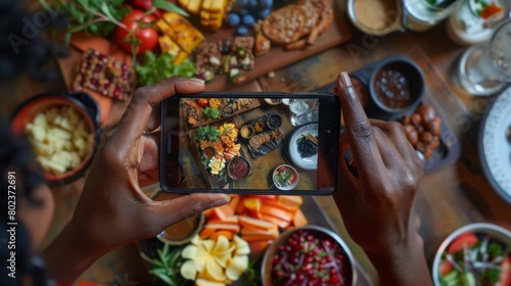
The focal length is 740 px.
est. distance the spot at <208, 193> to the smartphone at <249, 143>: 6.1 cm
Distance (the spot at <177, 150>, the spot at <151, 160>): 5.4 cm
the smartphone range from camera: 68.5 cm
the spot at <151, 160> distance from viewpoint: 73.6 cm
